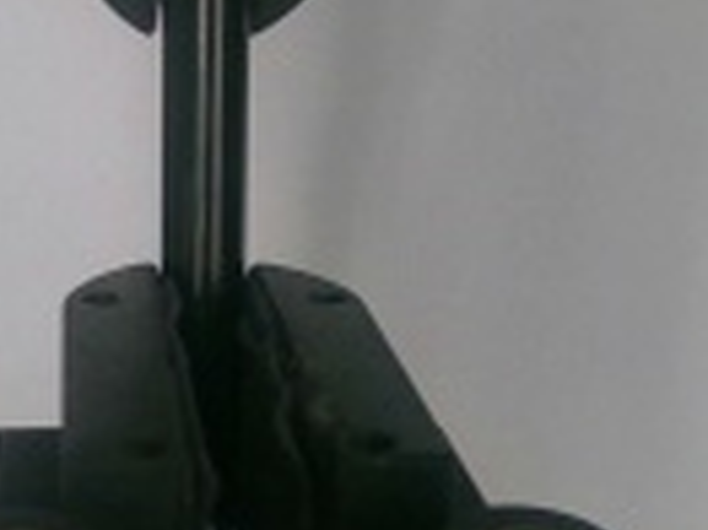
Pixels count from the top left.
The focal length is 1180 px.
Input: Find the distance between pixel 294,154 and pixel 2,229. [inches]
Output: 2.0 in
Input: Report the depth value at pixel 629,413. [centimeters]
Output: 22.7 cm
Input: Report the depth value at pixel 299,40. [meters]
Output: 0.202 m
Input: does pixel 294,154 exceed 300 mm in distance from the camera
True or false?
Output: False
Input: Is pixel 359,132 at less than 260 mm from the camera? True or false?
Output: True
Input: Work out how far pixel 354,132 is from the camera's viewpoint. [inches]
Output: 8.1 in
